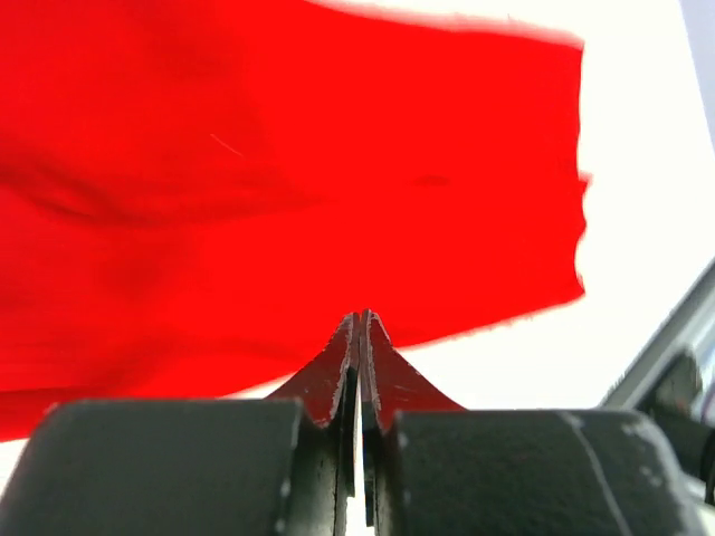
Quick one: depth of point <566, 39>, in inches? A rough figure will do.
14 inches.
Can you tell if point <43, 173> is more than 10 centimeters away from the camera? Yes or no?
Yes.
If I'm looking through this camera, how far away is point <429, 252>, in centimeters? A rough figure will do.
31 centimeters.
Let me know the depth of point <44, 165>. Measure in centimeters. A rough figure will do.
20 centimeters.
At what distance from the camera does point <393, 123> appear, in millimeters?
283 millimeters.
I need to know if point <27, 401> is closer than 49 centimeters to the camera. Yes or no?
Yes.
